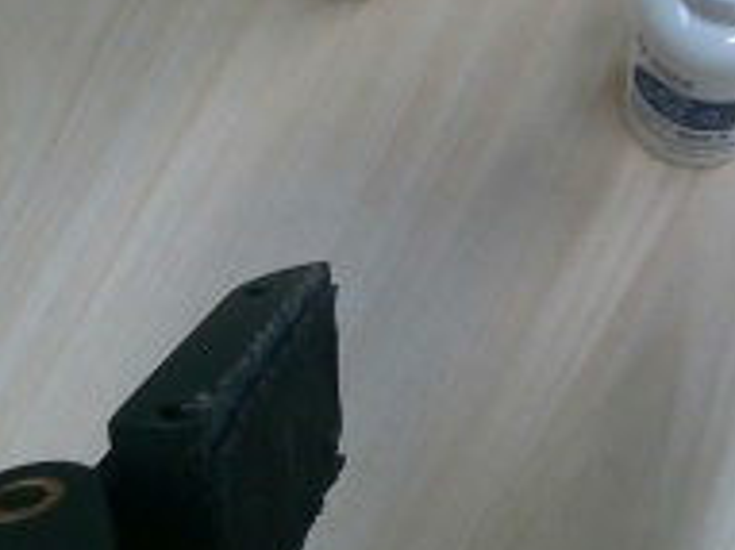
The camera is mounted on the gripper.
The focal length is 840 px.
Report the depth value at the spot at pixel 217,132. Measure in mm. 205 millimetres
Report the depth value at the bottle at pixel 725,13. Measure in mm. 123 millimetres
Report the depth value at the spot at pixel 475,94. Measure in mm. 191 millimetres
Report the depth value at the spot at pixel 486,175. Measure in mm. 187 millimetres
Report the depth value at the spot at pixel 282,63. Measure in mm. 205 millimetres
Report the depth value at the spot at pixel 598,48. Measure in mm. 186 millimetres
